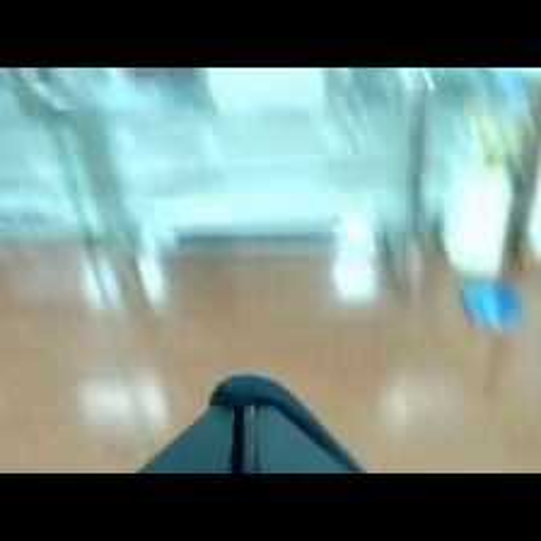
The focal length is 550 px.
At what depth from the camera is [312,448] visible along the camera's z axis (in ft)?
0.478

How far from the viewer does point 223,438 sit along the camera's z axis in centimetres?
15.3

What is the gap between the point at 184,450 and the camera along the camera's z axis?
0.467 feet
